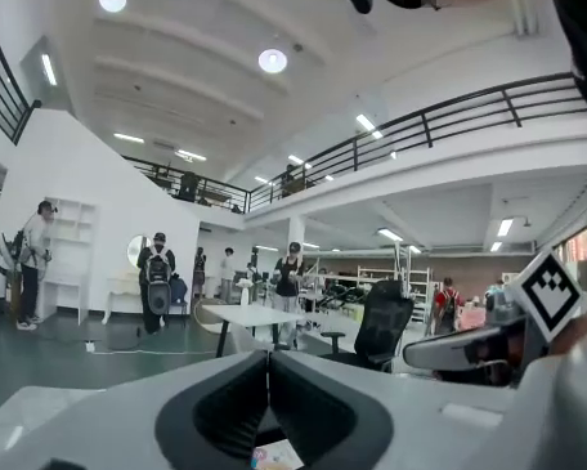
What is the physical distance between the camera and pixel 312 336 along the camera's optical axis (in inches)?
137.70

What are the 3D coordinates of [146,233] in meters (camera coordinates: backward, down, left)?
(-2.961, -0.081, 2.679)

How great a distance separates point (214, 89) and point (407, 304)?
7.00 meters

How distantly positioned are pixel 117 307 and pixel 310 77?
7.16 metres

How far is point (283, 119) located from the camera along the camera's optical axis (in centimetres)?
561.7

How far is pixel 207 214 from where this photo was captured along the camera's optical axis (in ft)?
17.02

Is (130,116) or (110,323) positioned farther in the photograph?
(130,116)

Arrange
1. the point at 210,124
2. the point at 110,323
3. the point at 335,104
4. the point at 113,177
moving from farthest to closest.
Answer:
the point at 210,124, the point at 335,104, the point at 113,177, the point at 110,323

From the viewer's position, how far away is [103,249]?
238.1 cm

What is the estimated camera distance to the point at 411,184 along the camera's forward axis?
2567 millimetres

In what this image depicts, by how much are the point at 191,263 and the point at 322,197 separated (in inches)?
115.48

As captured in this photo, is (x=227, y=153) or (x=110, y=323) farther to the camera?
(x=227, y=153)

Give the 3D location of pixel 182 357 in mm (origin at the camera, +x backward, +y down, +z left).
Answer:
(-1848, 1493, 1340)

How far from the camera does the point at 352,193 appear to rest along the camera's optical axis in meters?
3.34

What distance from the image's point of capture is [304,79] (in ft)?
16.30

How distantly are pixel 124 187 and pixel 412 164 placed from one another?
466.0 cm

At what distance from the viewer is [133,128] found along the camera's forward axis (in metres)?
5.39
